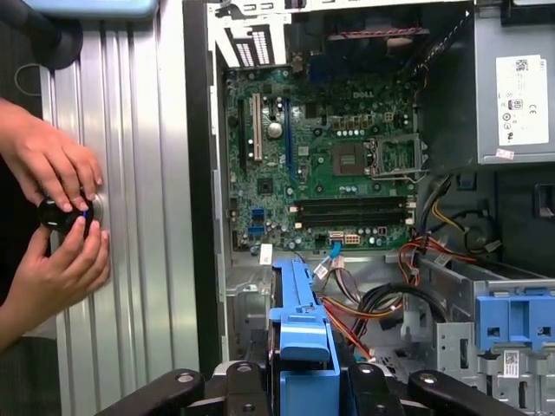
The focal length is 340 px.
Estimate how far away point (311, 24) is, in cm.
31.7
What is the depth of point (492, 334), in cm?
30.6
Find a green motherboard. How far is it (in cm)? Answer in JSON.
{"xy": [326, 155], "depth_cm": 45.4}
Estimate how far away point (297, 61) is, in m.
0.431
